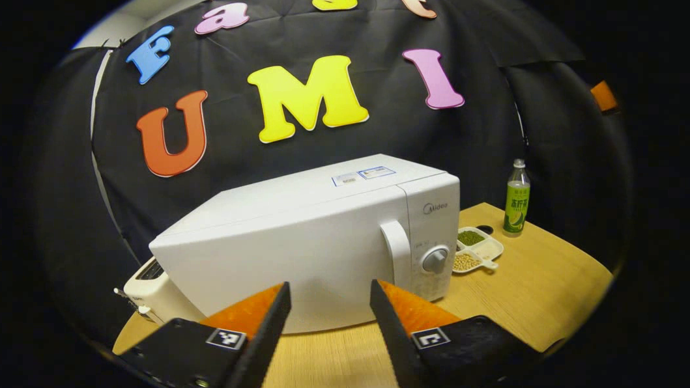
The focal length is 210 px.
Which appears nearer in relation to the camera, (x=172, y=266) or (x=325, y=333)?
(x=172, y=266)

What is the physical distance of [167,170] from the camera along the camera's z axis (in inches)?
18.82

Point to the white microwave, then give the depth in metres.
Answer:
(309,239), 0.195 metres

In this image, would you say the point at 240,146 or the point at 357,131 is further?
the point at 357,131

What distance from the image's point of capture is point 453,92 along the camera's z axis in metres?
0.585

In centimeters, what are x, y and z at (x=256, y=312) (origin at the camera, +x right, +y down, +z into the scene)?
(-5.1, 7.9, 9.5)

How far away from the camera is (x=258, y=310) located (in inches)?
3.84

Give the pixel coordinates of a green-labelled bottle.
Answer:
[517, 200]

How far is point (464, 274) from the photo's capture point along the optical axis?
0.332m

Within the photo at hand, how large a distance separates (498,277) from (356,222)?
0.331 meters

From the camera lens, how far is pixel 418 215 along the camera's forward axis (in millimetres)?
216

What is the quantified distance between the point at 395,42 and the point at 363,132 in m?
0.435

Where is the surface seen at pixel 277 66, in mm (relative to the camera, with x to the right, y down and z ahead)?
(-206, -460, 514)

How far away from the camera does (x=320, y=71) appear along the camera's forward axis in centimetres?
54.7

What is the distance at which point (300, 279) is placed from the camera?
209 millimetres

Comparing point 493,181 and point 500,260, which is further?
point 493,181

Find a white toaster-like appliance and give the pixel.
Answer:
[150, 290]

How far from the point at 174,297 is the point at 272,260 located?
0.763 ft

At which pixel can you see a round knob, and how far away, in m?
(436,260), 0.235 m

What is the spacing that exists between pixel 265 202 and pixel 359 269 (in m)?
0.150

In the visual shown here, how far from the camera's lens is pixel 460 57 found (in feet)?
1.787
